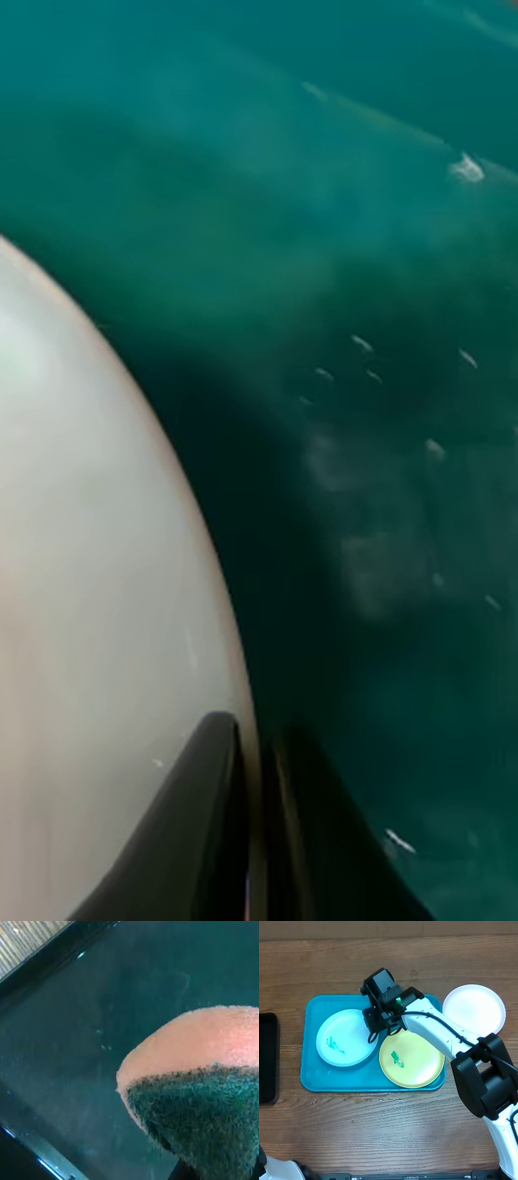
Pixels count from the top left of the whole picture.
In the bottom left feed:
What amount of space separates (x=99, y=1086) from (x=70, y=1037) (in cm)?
3.5

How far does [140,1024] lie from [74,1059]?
4.5cm

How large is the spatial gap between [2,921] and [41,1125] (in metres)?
0.122

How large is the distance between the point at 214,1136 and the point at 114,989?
0.165 meters

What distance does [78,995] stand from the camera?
23.1 cm

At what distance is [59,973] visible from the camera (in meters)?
0.228

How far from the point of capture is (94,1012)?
9.19 inches

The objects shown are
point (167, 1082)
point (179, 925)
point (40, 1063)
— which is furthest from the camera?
point (40, 1063)

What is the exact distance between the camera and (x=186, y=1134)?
7.9 cm

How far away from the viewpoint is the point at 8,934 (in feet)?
0.752

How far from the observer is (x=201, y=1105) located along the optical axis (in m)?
0.076

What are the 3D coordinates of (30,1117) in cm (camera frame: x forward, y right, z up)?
(25.0, -5.7, -4.0)

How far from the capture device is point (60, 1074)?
0.243 m

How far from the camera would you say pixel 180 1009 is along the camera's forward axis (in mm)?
230

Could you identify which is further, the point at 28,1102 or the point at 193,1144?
the point at 28,1102

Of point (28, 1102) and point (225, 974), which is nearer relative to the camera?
point (225, 974)

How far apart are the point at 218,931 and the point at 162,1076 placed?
0.168m

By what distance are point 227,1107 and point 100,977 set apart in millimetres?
167

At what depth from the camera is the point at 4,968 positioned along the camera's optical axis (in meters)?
0.234

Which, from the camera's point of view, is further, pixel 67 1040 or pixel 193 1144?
pixel 67 1040

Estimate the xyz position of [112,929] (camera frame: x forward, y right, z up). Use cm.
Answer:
(22.1, -1.0, 7.0)

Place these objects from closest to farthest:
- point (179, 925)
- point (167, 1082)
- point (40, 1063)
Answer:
point (167, 1082) < point (179, 925) < point (40, 1063)

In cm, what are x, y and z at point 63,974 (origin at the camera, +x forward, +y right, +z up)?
(22.9, -3.7, 4.4)
